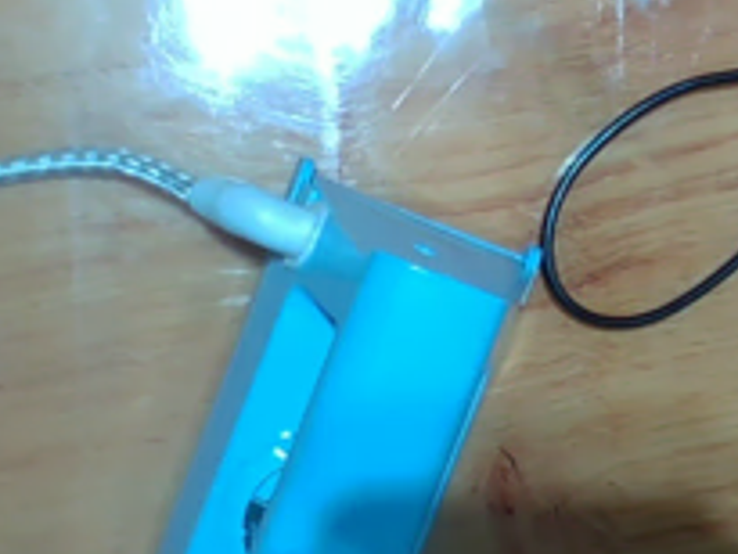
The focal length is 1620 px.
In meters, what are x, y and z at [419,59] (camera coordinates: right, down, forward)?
(0.013, -0.057, 0.423)

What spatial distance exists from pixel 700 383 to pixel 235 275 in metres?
0.125

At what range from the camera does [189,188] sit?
1.292 ft

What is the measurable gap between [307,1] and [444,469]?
0.446 feet

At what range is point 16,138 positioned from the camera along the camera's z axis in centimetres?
42.1

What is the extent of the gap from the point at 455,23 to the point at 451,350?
0.381ft

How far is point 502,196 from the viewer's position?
425 millimetres

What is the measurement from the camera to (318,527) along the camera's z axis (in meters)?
0.348

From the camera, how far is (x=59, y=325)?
424 millimetres

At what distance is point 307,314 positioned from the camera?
14.68 inches

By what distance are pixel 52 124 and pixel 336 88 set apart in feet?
0.245

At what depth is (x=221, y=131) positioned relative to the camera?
42.3cm

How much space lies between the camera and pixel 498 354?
0.428 metres

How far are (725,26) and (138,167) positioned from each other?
0.156 metres

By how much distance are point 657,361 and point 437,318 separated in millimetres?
111

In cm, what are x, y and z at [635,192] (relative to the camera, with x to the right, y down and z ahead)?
(7.0, -2.2, 42.7)

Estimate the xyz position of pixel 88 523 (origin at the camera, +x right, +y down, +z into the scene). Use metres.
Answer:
(-0.074, 0.065, 0.427)

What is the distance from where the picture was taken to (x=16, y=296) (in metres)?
0.423
